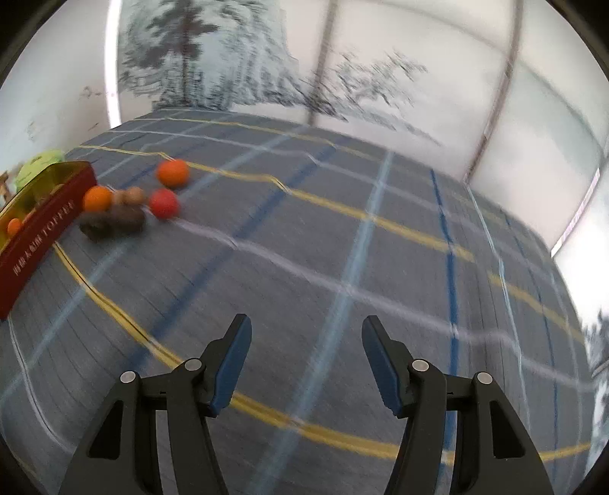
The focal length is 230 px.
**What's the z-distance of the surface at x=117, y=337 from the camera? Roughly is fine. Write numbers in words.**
Twelve centimetres

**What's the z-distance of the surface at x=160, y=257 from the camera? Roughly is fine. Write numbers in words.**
Seventeen centimetres

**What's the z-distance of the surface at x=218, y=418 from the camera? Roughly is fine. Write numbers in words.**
Ten centimetres

